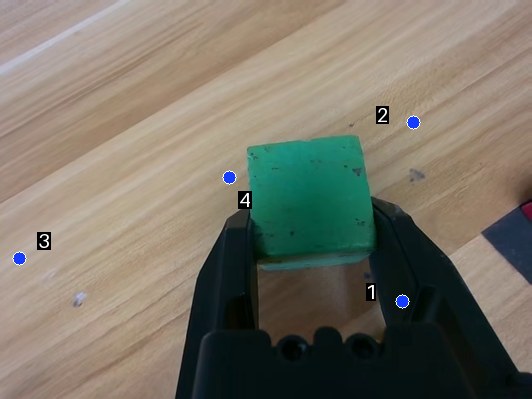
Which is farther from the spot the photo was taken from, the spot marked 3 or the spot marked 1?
The spot marked 3
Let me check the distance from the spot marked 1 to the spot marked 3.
6.6 inches
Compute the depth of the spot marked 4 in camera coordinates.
6.1 inches
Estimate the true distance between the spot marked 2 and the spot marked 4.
3.6 inches
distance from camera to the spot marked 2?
6.1 inches
